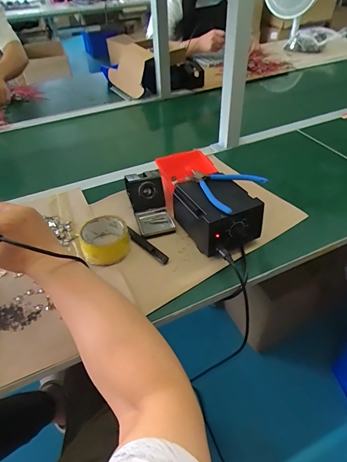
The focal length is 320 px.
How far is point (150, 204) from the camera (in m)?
0.63
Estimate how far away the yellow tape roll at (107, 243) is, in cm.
60.5
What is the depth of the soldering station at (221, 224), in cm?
61.6
